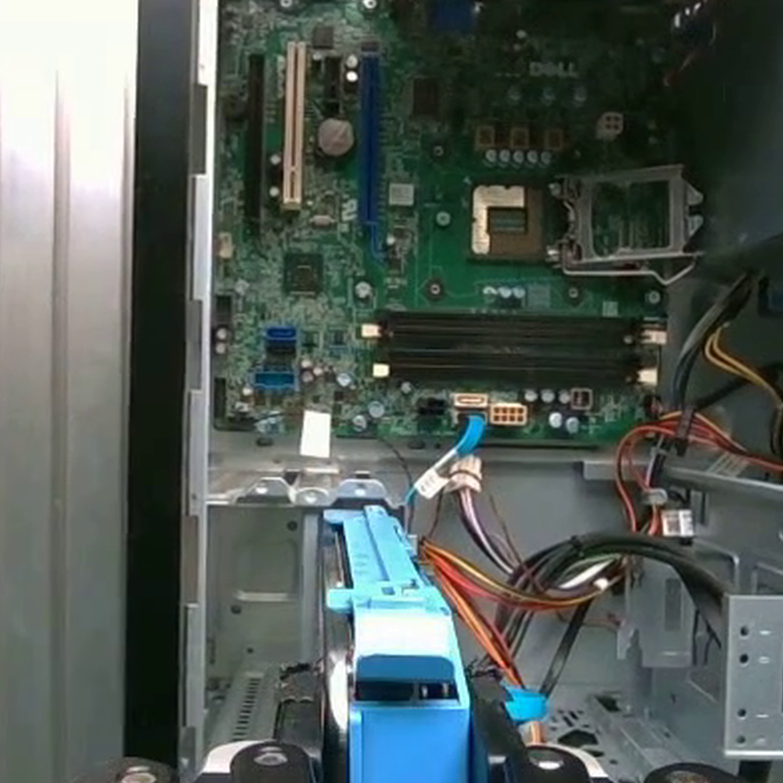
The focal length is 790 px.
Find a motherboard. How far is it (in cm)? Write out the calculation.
Location: (452, 210)
Edge pixels: (447, 434), (459, 5)
Span in pixels = sqrt((459 - 447)^2 + (434 - 5)^2) = 429 px
Physical span ≈ 23.0 cm
Depth = focal length * physical span / span in pixels = 790 * 23.0 / 429 = 42.4 cm
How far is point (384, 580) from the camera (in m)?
0.183
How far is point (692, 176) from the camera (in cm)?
41.3
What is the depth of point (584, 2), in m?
0.425
